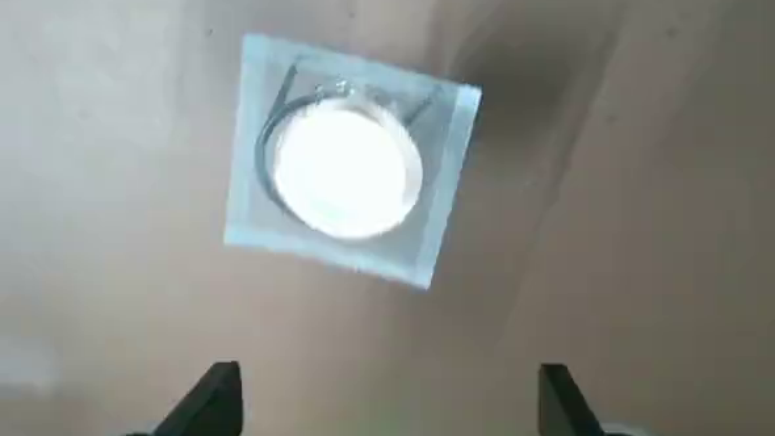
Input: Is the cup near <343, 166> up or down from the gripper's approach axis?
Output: Move up.
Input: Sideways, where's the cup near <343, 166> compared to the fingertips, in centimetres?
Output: Should be 4 centimetres to the left.
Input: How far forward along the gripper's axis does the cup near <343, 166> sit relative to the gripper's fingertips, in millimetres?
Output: About 140 millimetres.
